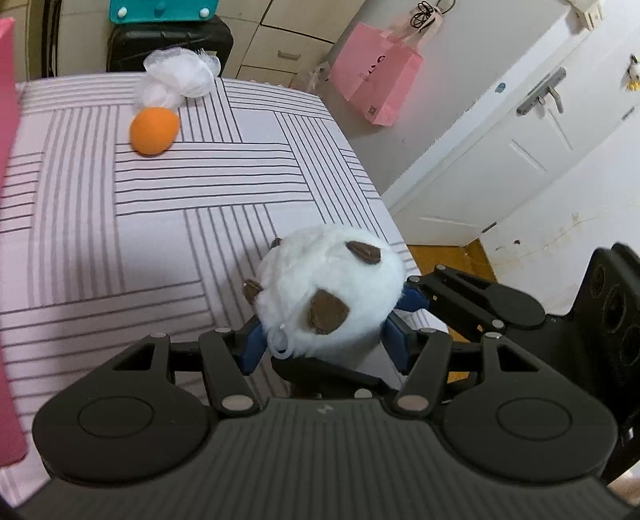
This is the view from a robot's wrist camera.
Where along the depth axis is the spot at [548, 285], counting from the camera (mm)? Roughly is fine. Use a full sentence.

The camera is separated from the spot at [548, 285] by 1263 mm.

How far is the spot at [474, 201] from where the picture was taken (mm)? Roughly is fine. Use a full sentence.

The spot at [474, 201] lies at roughly 1155 mm from the camera.

Would you say the spot at [439, 158] or the spot at [145, 409] is farther from the camera? Use a full sentence.

Seen from the camera, of the spot at [439, 158] and the spot at [145, 409] the further one is the spot at [439, 158].

For this image, determine the depth of the spot at [359, 19]. (Unit: mm) Roughly is fine. Use a full sentence.

Along the camera's viewing axis, the spot at [359, 19] is 908 mm out.

Based on this photo, what's the distance between the spot at [359, 19] and the spot at [478, 227] (mm)? Roughly is fine. Use a full sentence.

A string stretched from the spot at [359, 19] to the spot at [478, 227] would measure 1179 mm.

Please report the distance between the lens and the spot at [243, 50]. (Unit: mm) Roughly is fine. Use a full sentence.

The distance from the camera to the spot at [243, 50] is 892 mm.

How far is the spot at [478, 227] from me, looking through this camera (mm)? Roughly is fine. Use a full sentence.

In camera coordinates, the spot at [478, 227] has a depth of 1459 mm.

